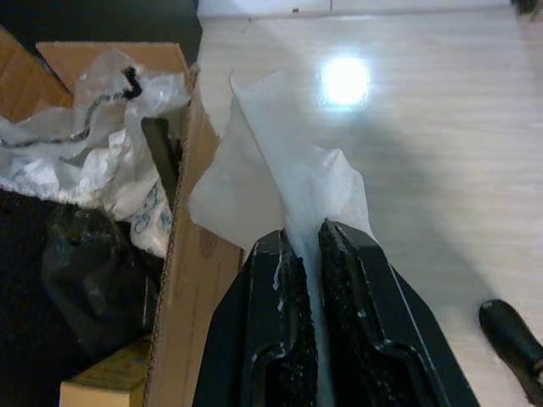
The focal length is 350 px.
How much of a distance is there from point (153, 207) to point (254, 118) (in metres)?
0.30

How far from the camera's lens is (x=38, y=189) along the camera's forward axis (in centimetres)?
33.6

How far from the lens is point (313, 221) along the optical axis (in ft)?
0.32

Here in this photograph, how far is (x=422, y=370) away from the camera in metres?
0.06

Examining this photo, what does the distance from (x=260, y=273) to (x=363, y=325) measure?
22mm

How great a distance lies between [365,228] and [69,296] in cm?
34.8

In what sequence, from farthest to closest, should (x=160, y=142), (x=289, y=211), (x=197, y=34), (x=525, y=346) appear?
(x=197, y=34) → (x=525, y=346) → (x=160, y=142) → (x=289, y=211)

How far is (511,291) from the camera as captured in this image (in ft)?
1.95

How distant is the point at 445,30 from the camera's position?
814mm

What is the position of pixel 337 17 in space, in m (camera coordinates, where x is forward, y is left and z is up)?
(0.848, -0.157, 0.462)

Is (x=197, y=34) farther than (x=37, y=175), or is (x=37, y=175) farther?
(x=197, y=34)

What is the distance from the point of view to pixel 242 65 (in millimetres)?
848

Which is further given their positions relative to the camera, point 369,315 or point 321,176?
point 321,176

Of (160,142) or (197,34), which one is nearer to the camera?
(160,142)

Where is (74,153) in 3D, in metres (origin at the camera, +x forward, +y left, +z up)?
(0.342, 0.198, 0.050)

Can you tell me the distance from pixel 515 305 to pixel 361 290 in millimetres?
675

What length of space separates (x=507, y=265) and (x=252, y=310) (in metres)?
0.69

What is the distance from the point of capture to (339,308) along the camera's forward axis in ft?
0.23

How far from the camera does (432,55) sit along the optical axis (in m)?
0.80

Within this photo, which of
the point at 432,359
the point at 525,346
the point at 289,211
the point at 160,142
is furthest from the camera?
the point at 525,346

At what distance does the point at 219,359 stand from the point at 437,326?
0.04 m

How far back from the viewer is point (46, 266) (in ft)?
1.12

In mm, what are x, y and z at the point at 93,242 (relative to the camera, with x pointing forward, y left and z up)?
(365, 191, -40)
